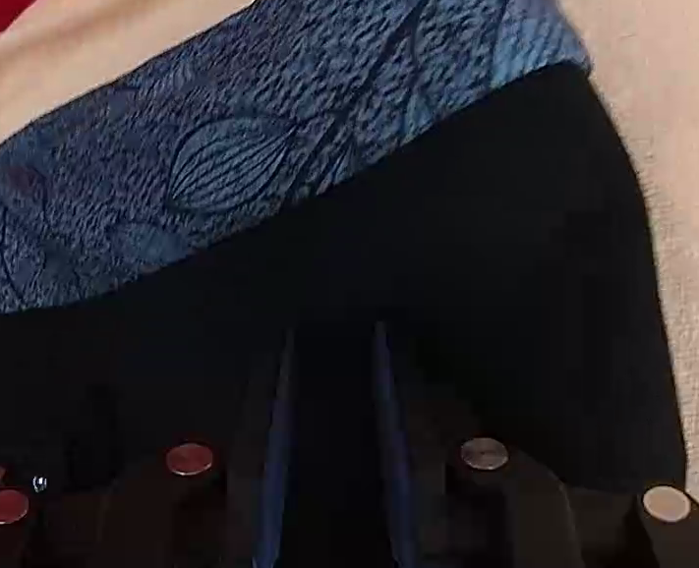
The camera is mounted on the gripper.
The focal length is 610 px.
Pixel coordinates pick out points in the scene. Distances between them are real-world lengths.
distance pixel (109, 6) to pixel (64, 254) ... 118 mm
pixel (55, 181) distance from viewpoint ... 163 mm
3D dist pixel (563, 128) to pixel (690, 432) ... 71 mm
pixel (33, 112) distance from viewpoint ... 254 mm
